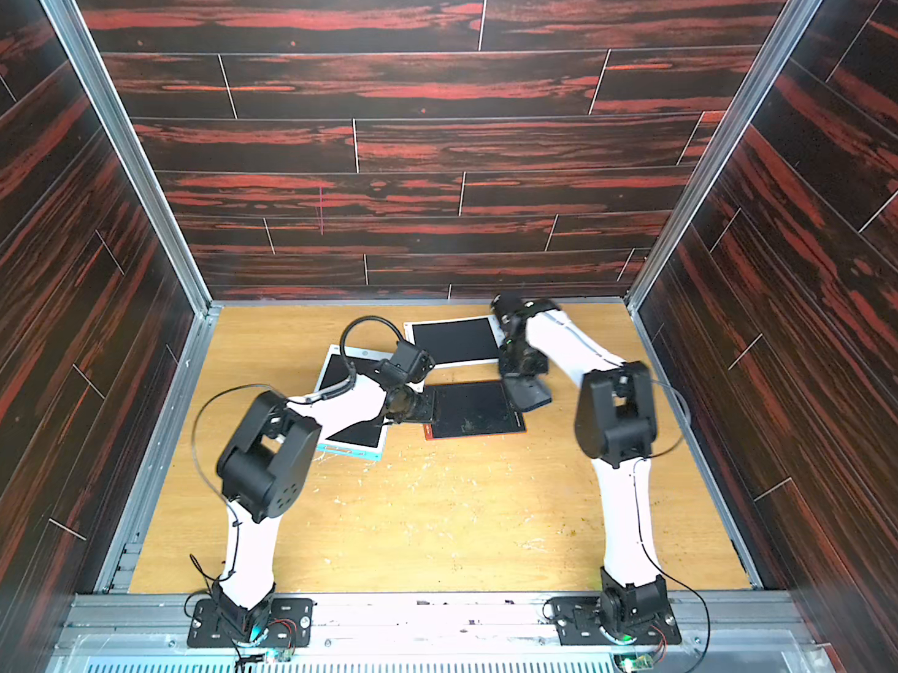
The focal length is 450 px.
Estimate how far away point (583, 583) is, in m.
0.797
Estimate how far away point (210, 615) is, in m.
0.754
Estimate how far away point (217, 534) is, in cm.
85.6
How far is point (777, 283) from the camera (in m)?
0.784
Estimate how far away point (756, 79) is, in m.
0.801
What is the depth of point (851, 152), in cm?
65.4
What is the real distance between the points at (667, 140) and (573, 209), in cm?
21.3
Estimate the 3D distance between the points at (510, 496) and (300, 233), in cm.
74.5
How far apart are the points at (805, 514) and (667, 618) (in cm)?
28.4
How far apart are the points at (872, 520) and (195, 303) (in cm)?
140.1
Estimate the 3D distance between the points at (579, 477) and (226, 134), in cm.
98.8
